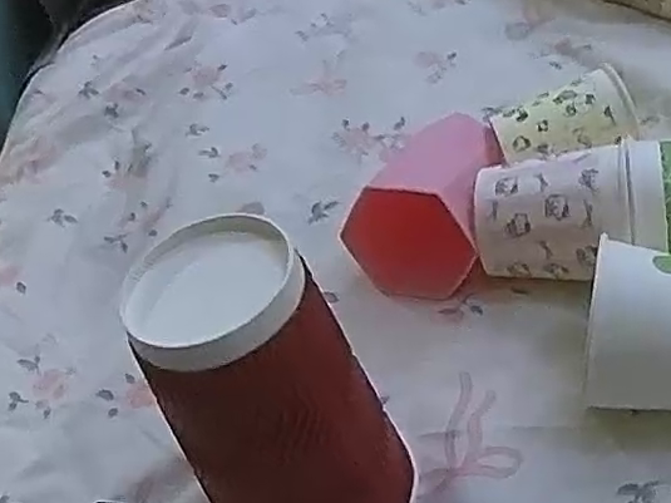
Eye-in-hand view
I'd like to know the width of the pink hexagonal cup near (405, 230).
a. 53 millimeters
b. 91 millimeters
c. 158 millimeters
a
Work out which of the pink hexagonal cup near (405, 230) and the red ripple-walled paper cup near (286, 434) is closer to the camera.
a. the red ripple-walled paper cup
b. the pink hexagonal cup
a
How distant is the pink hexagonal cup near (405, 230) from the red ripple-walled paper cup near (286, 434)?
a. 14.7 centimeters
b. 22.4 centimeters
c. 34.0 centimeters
a
